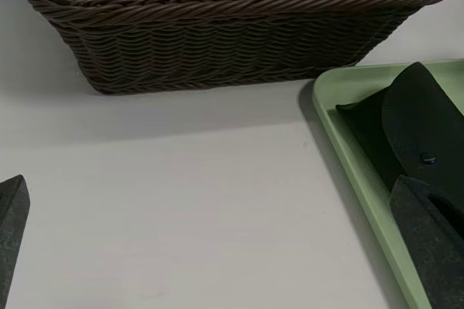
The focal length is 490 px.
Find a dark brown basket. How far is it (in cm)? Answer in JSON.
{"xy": [182, 12], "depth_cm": 29.6}
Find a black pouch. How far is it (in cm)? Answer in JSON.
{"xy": [420, 142], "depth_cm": 32.6}
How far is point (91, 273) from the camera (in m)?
0.30
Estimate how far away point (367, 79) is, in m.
0.40
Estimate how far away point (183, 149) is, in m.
0.36
